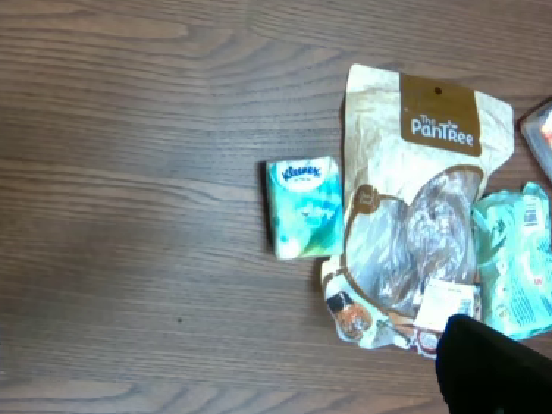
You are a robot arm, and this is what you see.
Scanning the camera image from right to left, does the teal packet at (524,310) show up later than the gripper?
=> no
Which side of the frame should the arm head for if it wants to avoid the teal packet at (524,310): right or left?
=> left
